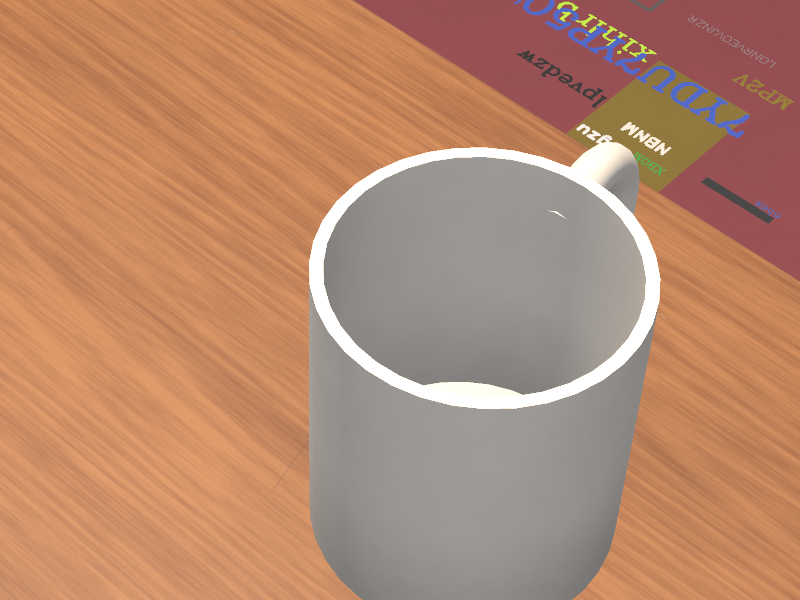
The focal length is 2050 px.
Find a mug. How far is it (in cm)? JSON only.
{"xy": [478, 321], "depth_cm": 49.3}
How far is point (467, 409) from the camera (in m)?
0.406
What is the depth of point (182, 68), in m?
0.589
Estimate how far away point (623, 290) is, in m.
0.451
